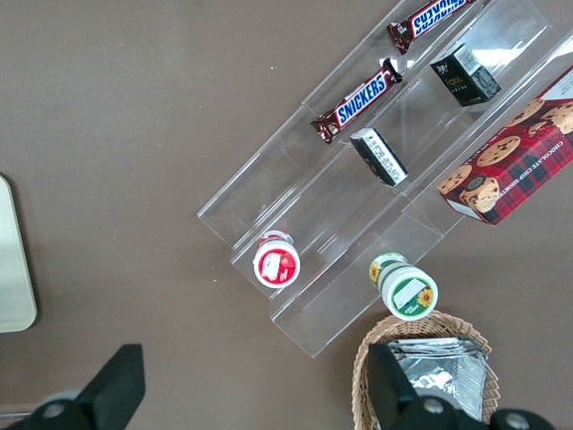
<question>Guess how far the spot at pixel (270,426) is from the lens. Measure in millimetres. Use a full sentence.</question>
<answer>Looking through the camera, the spot at pixel (270,426) is about 670 mm away.</answer>
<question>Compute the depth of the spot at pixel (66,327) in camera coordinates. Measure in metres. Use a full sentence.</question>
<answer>Looking through the camera, the spot at pixel (66,327) is about 0.633 m away.</answer>
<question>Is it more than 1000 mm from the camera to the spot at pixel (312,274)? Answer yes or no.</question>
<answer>no</answer>
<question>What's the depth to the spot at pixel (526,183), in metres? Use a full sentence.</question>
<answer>The distance between the lens and the spot at pixel (526,183) is 0.352 m.</answer>
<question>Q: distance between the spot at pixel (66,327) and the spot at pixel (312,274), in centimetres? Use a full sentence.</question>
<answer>The estimated distance from the spot at pixel (312,274) to the spot at pixel (66,327) is 40.3 cm.</answer>
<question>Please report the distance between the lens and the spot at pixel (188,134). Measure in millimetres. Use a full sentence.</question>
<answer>The spot at pixel (188,134) sits 584 mm from the camera.</answer>
